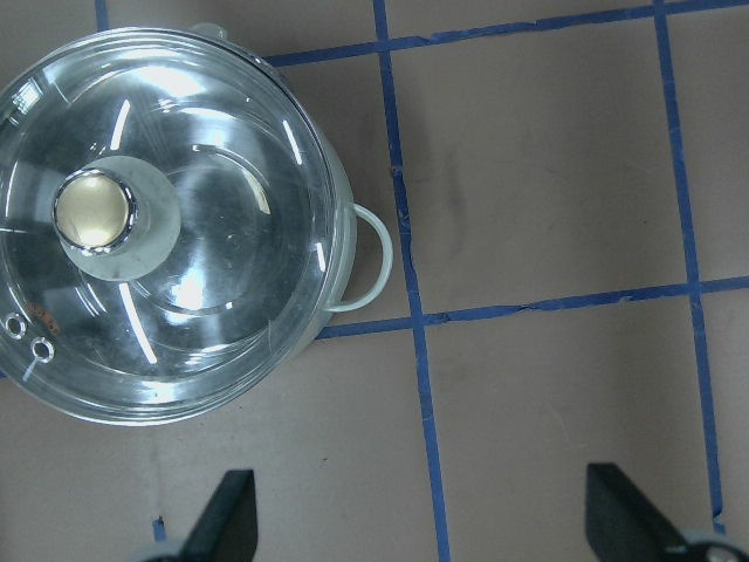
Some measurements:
Operator: How far to the left or right of where the gripper is pointing is the lid near [167, 193]? Give it in centimetres. No need to be exact. Tell me briefly.
Robot: 13 cm to the left or so.
Operator: how far in front of the tool tip is the lid near [167, 193], along the approach
Give it in centimetres. No need to be exact. Answer in a sentence.
Robot: It's 15 cm.
